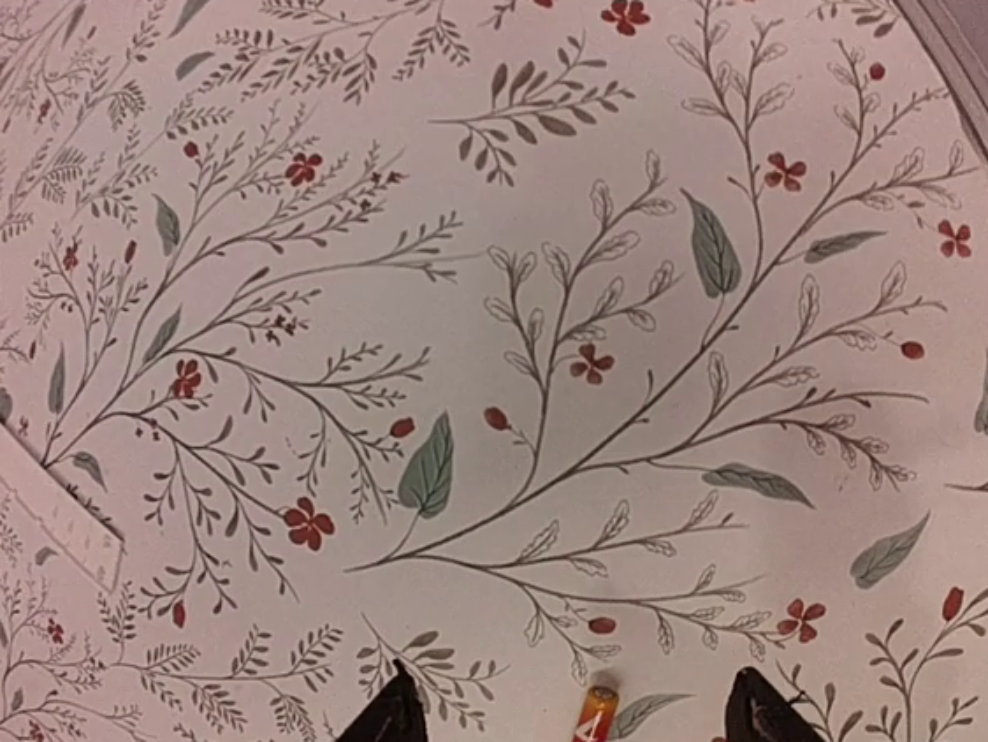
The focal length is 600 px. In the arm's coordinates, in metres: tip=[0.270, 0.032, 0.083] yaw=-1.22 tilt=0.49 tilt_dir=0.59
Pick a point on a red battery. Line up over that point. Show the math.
Red battery: pixel (600, 705)
Where the gripper would land: (606, 575)
Offset right in the image ≈ -0.001 m
Offset up in the image ≈ -0.041 m
Image right, in the arm's axes = (cos(yaw), sin(yaw)) = (cos(-1.22), sin(-1.22)) = (0.344, -0.939)
Image up, in the arm's axes = (-sin(yaw), cos(yaw)) = (0.939, 0.344)
Move = offset right × image right + offset up × image up = -0.001 × (0.344, -0.939) + (-0.041) × (0.939, 0.344) = (-0.039, -0.013) m
Target = tip + move = (0.270, 0.032) + (-0.039, -0.013) = (0.231, 0.019) m
Distance to move = √((-0.039)² + (-0.013)²) = 0.041 m
Lined up before moving (within 0.02 m)? 0.041 ≥ 0.02, so no
